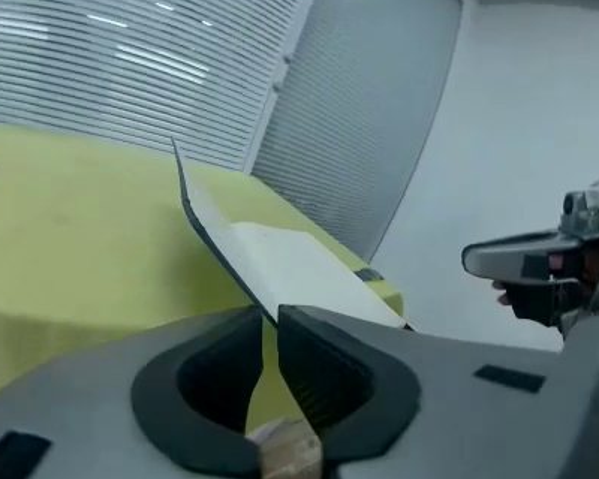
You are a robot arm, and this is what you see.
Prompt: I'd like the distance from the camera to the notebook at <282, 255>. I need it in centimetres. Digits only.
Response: 27.0

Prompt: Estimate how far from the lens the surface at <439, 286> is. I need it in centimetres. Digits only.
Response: 136.8

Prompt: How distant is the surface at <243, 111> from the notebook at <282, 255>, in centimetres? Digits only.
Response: 55.4

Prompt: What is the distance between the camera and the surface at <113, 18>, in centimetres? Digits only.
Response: 27.2

